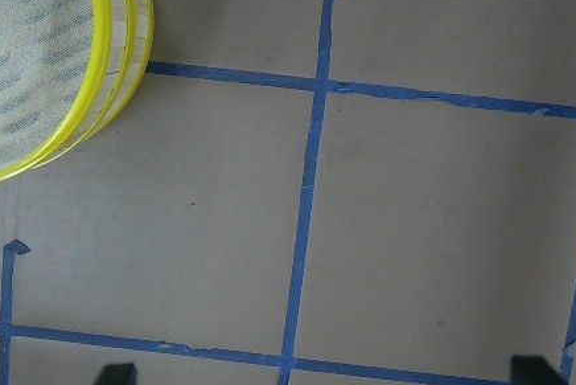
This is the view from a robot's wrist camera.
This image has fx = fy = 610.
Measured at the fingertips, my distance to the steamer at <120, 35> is 12 in.
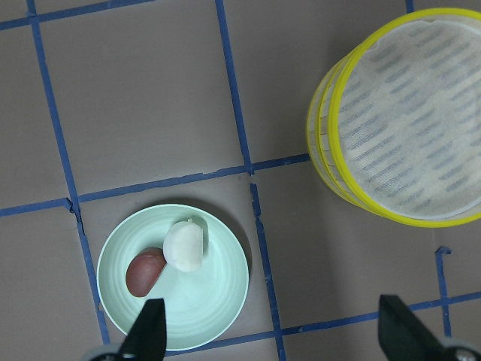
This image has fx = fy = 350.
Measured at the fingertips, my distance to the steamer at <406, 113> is 12 in.
